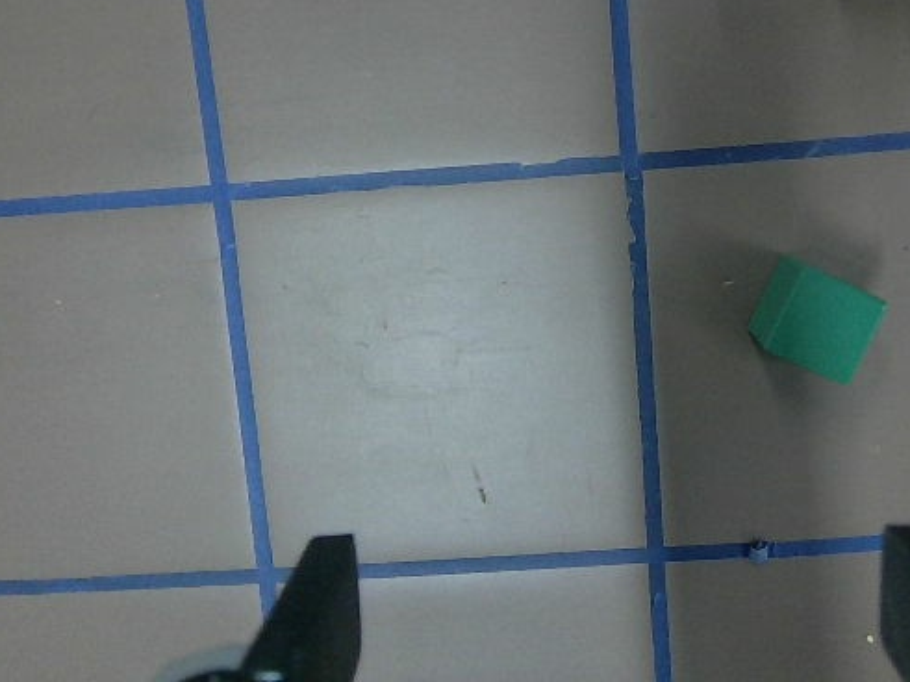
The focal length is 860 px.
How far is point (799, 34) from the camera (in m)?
0.481
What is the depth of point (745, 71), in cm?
48.5
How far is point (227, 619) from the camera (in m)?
0.541
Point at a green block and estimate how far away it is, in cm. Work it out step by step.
Position in the image: (814, 321)
Edges: (764, 296), (868, 346)
Size in pixels = sqrt((868 - 764)^2 + (346 - 296)^2) = 115 px
True size ≈ 5.9 cm
Distance = focal length * true size / size in pixels = 860 * 5.9 / 115 = 44.1 cm
